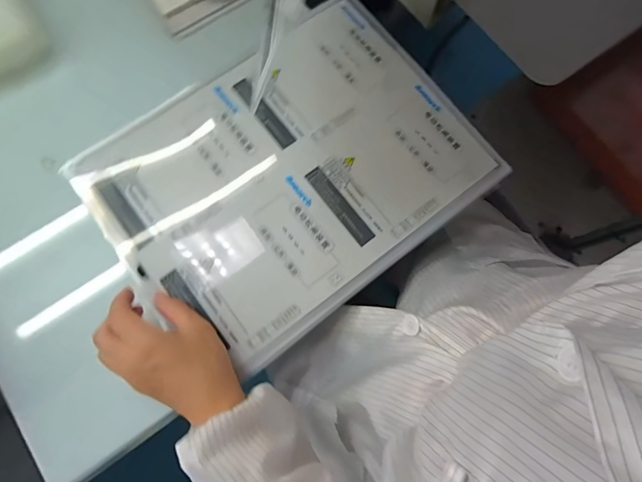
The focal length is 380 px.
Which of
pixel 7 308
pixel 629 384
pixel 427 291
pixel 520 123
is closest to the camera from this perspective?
pixel 629 384

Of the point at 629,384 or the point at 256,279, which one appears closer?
the point at 629,384

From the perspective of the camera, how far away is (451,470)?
7.93 inches

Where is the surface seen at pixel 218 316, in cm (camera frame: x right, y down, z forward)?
(-10.1, 7.4, 37.2)

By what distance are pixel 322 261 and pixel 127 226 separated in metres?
0.204

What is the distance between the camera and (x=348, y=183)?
0.401 m

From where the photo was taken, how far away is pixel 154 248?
387 mm

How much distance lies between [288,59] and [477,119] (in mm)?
493

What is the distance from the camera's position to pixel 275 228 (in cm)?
38.9

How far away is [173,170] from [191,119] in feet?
0.201

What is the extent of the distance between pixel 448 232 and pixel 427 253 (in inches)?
2.06

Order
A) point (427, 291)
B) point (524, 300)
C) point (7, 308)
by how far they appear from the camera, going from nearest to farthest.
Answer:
point (524, 300) → point (427, 291) → point (7, 308)

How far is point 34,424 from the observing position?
392 mm

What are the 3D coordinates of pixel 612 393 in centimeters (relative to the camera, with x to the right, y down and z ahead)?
(12.0, 6.3, 15.5)

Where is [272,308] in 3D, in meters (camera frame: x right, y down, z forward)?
(-0.048, 0.067, 0.374)

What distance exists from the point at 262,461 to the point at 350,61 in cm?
40.9

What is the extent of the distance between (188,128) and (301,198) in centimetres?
14.8

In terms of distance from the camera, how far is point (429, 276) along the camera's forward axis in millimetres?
400

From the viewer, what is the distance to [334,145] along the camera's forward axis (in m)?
0.411

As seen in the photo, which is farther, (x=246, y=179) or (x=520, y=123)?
(x=520, y=123)

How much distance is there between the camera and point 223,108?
1.373 feet

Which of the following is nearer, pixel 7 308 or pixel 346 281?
pixel 346 281

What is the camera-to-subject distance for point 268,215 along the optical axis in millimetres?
391
